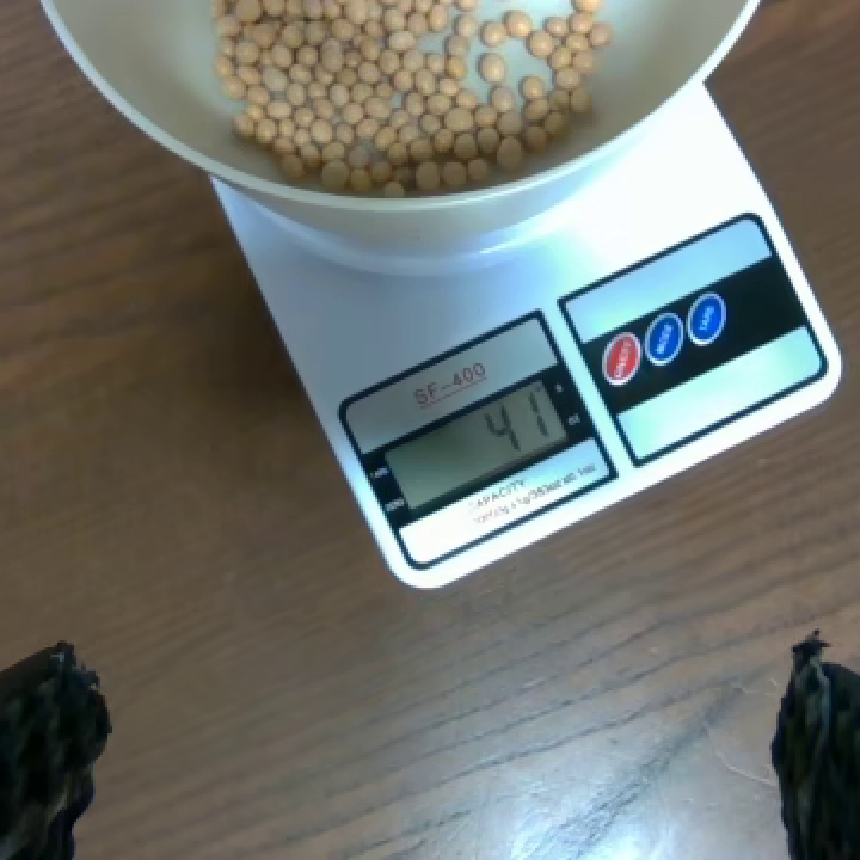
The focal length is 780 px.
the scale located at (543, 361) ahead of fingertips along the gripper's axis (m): 0.147
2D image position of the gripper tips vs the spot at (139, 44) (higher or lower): lower
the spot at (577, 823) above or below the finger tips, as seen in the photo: below
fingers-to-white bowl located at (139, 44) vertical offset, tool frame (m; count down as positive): -0.074
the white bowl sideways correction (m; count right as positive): -0.077
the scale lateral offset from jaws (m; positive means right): 0.030
